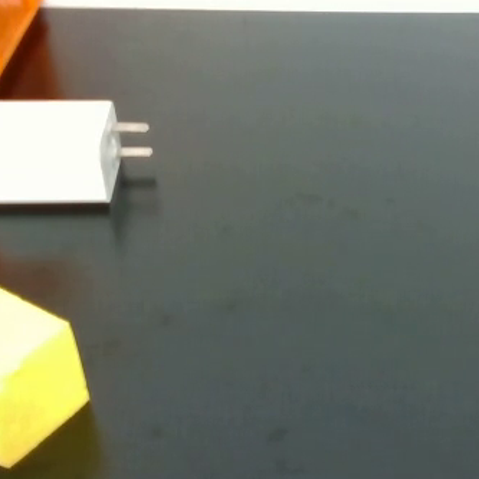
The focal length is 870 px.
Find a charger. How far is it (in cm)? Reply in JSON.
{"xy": [36, 151], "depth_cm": 35.9}
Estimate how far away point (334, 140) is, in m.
0.426
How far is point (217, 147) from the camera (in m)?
0.418
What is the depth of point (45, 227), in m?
0.364
